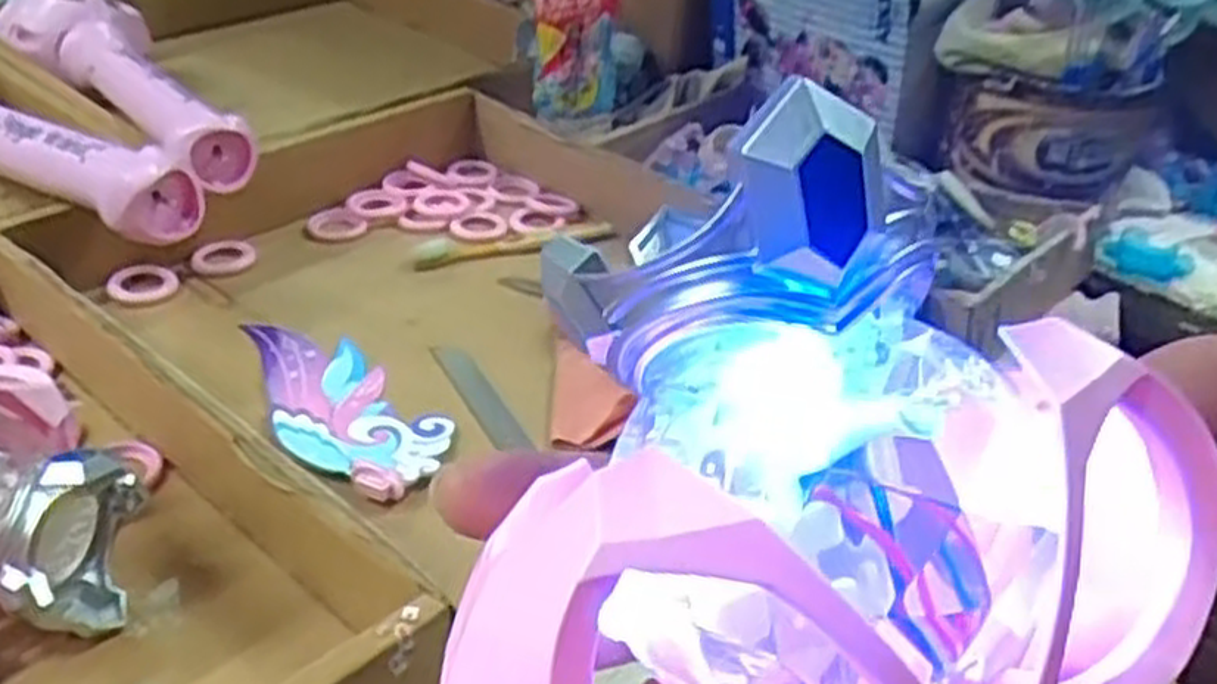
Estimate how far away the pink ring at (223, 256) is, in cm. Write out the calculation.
Edge pixels: (189, 263), (257, 253)
Actual size ≈ 4.2 cm
Apparent size = sqrt((257 - 189)^2 + (263 - 253)^2) = 69 px
Focal length ≈ 1080 px
Distance = focal length * actual size / apparent size = 1080 * 4.2 / 69 = 65.7 cm
